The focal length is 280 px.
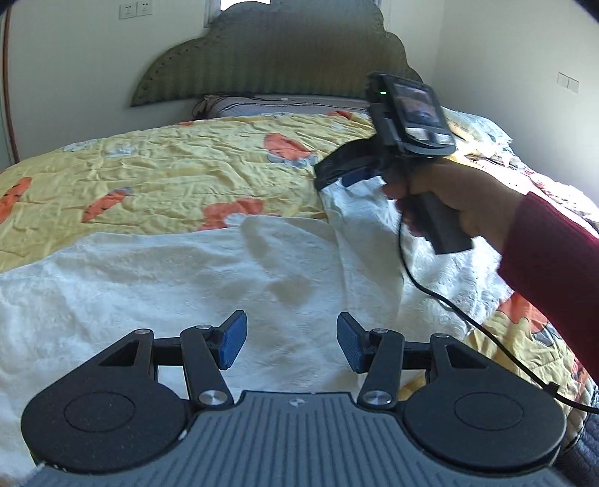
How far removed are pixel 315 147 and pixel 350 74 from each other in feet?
4.42

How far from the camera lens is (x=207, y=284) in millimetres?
224

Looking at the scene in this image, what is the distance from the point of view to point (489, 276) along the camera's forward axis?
27.7 cm

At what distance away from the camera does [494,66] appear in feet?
4.21

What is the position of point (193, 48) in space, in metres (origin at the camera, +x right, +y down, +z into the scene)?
(-0.510, -1.004, 1.046)

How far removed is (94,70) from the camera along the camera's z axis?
86.8 centimetres

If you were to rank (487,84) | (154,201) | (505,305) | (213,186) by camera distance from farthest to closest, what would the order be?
1. (487,84)
2. (213,186)
3. (154,201)
4. (505,305)

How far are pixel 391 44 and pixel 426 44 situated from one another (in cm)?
46.4

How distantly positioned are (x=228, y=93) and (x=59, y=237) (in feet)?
4.30

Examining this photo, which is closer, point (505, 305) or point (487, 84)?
point (505, 305)

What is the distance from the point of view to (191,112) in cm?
123.2

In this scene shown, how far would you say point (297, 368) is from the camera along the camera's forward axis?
0.18 m

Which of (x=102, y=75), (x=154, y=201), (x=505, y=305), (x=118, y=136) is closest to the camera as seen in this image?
(x=505, y=305)

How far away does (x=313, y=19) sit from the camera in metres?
1.18

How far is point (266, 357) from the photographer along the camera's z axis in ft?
0.59

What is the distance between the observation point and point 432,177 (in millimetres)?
209

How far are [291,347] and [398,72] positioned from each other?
2.13 m

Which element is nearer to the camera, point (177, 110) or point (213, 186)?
point (213, 186)

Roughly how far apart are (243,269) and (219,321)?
0.195 ft

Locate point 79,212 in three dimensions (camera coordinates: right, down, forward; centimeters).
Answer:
(-30.5, -5.5, 30.2)

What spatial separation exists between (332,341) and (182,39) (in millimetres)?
1508

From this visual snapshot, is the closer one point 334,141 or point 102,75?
point 334,141

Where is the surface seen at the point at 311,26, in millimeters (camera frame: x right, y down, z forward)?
(89, -1280, 1210)
